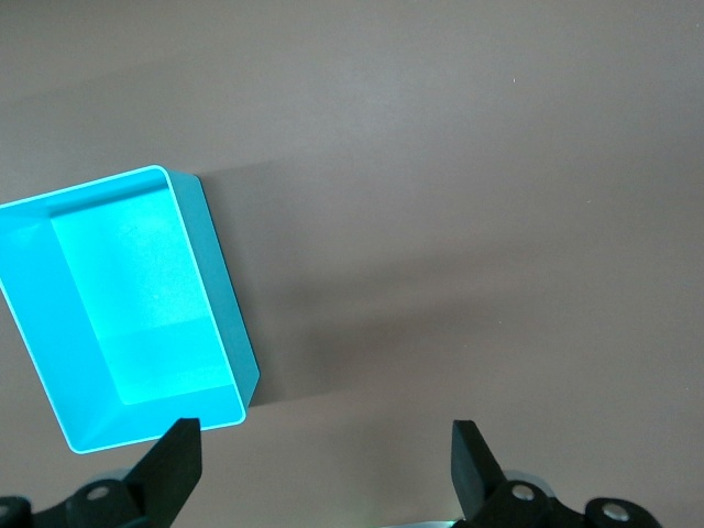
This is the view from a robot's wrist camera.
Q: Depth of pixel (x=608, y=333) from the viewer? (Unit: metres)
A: About 0.577 m.
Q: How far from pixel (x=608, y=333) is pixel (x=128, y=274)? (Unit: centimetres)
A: About 67.2 cm.
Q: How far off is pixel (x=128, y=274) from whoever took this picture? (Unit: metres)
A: About 0.599 m.
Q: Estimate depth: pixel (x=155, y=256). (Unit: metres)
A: About 0.591 m.
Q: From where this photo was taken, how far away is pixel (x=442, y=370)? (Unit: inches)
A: About 23.7 in.
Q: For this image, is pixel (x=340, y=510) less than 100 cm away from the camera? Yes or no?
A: Yes.
